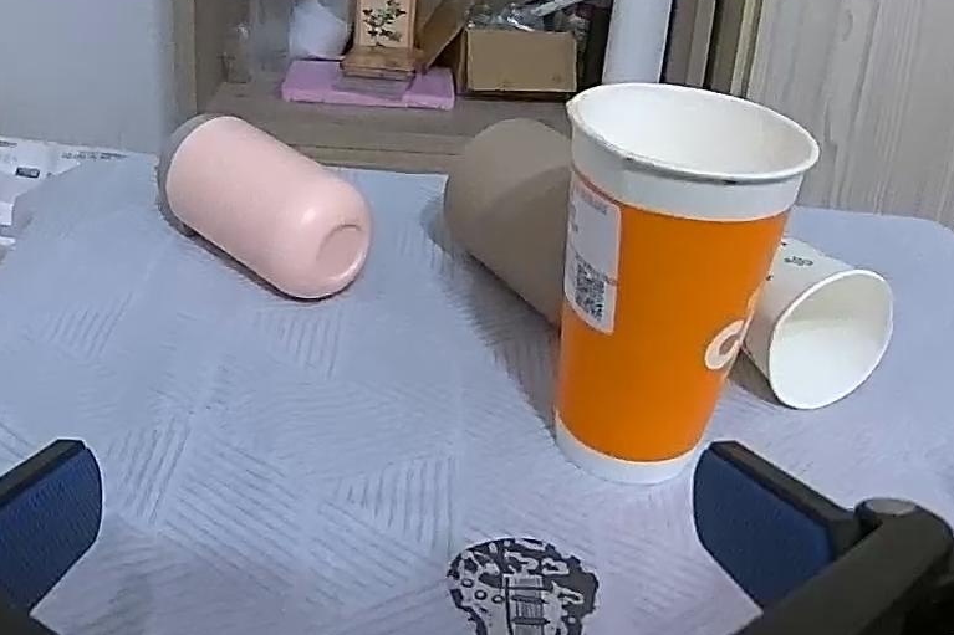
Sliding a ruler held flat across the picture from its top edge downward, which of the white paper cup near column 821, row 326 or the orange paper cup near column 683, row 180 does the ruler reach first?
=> the orange paper cup
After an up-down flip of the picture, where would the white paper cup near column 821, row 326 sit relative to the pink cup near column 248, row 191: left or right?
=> right
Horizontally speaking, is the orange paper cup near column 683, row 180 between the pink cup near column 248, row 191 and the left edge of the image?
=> no
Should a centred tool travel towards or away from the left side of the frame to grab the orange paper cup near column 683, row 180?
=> away from
